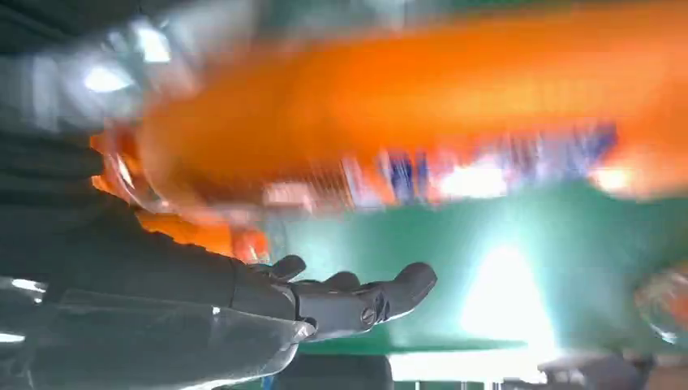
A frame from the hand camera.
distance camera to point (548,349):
75.2 cm
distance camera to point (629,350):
72.2 cm
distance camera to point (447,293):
44.4 cm
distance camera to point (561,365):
93.0 cm
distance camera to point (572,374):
100.0 cm
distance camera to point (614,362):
81.1 cm
